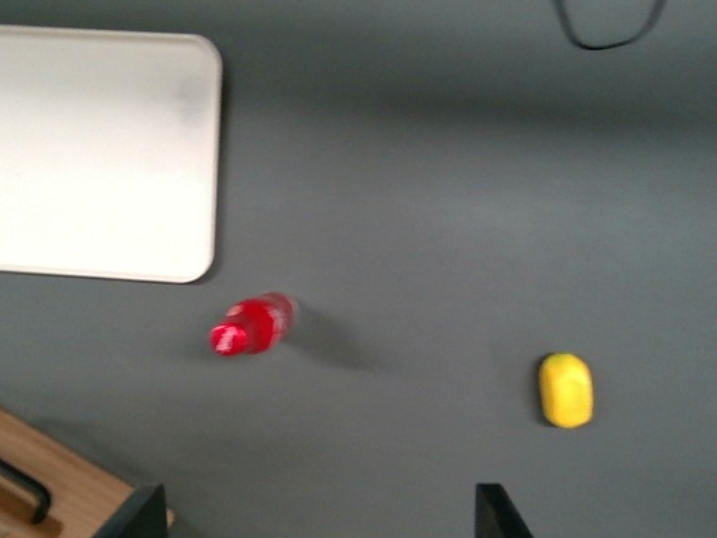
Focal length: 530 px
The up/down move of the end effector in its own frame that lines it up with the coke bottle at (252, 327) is 0.005 metres up.
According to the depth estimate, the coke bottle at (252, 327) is 0.443 metres from the camera.
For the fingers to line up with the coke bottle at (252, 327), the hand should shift 0.072 metres left.
